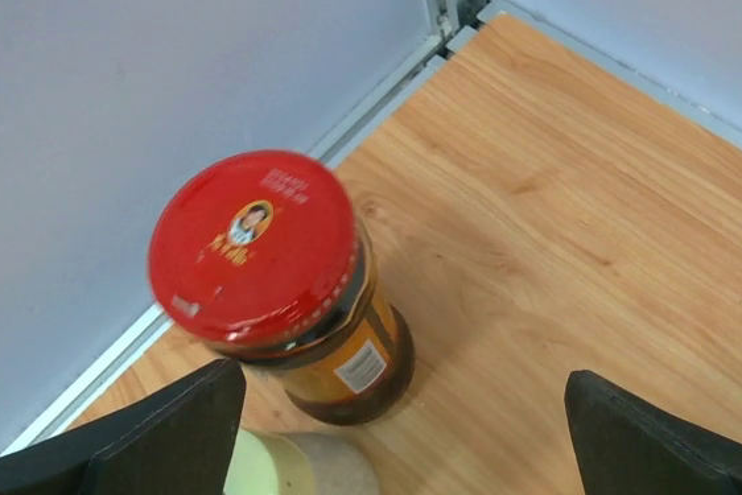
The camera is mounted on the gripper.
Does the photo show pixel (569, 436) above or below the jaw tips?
In the photo, pixel (569, 436) is below the jaw tips.
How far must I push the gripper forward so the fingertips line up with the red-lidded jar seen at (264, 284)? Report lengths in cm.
Looks like 2.8 cm.
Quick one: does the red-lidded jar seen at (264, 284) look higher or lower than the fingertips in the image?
The red-lidded jar seen at (264, 284) is higher in the image.
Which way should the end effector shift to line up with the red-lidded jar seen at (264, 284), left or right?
Going by the photo, left.
